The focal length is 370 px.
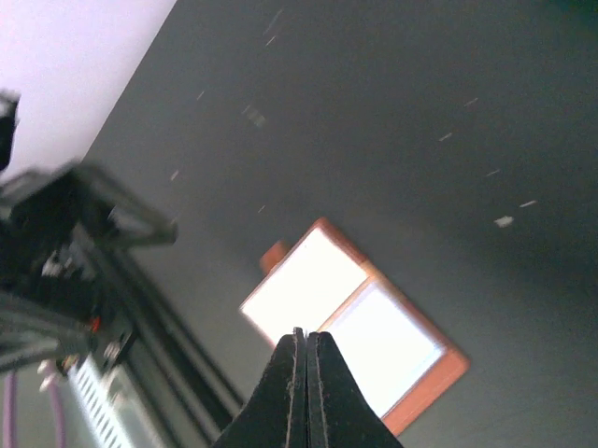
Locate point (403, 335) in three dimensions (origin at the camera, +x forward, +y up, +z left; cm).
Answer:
(24.8, -7.5, -7.4)

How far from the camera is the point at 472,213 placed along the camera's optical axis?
256 mm

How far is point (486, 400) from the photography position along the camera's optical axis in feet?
0.723

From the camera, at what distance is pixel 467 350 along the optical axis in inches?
9.18

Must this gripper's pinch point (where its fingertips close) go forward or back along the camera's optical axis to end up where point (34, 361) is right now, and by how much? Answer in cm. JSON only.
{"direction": "forward", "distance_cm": 8.5}

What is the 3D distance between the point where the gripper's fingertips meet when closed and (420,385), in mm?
176

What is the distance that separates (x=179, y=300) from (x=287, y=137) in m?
0.205

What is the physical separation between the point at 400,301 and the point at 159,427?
26.6cm

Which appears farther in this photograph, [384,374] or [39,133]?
[39,133]

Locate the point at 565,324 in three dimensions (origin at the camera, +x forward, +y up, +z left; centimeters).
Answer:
(21.1, -5.8, -15.8)

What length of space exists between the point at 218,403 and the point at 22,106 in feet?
1.847

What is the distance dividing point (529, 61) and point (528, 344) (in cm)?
20.1

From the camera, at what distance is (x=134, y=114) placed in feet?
1.839

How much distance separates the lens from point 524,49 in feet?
0.885

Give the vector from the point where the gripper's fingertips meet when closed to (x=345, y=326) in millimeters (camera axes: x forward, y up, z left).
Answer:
(178, -42, -35)

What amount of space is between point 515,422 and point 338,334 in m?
0.119

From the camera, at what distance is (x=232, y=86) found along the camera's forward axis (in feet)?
1.464

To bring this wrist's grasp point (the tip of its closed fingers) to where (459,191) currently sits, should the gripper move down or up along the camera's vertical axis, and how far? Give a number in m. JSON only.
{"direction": "up", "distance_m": 0.058}

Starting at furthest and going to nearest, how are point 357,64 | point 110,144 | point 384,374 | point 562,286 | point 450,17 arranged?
point 110,144
point 357,64
point 450,17
point 384,374
point 562,286

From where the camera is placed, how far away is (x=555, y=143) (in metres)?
0.241

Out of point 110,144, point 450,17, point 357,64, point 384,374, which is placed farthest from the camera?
point 110,144

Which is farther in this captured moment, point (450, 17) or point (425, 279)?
point (450, 17)

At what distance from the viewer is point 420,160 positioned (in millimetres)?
288

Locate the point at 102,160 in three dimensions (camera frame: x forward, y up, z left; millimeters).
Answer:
(573, 103, 304)

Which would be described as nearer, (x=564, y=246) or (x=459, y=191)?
(x=564, y=246)

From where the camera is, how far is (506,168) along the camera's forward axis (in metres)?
0.252

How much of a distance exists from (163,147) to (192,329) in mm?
255
